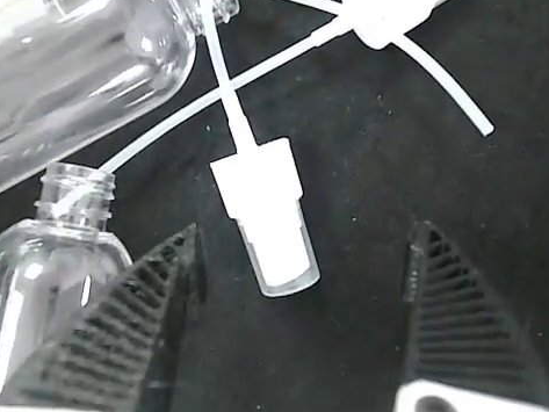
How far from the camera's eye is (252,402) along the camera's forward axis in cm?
16.2

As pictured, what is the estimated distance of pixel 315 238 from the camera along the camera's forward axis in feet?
0.547

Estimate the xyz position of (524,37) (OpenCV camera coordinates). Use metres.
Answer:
(0.081, -0.055, 0.173)

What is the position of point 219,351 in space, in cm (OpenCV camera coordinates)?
(-1.7, 4.4, 16.2)

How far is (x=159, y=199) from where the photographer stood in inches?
6.54

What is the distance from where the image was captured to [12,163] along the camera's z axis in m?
0.142

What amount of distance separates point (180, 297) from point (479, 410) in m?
0.062

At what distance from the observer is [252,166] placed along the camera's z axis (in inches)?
5.75

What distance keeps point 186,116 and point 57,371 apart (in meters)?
0.091

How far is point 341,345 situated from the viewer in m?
0.164

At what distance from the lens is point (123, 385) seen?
0.286 feet

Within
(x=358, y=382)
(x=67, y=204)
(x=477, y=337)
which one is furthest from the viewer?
(x=358, y=382)

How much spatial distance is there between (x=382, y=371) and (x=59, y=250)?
0.100 m

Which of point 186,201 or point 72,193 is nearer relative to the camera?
point 72,193

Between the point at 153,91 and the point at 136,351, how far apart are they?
0.270ft

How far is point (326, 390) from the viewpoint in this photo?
0.163 m

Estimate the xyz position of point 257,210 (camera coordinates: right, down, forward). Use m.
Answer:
(-0.005, 0.001, 0.149)

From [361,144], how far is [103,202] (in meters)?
0.082

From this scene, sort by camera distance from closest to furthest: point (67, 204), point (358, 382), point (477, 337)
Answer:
point (477, 337) → point (67, 204) → point (358, 382)

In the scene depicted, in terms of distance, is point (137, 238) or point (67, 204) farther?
point (137, 238)

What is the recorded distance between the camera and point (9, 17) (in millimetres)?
141

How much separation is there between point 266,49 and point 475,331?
0.111m

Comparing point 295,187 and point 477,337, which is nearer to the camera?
point 477,337
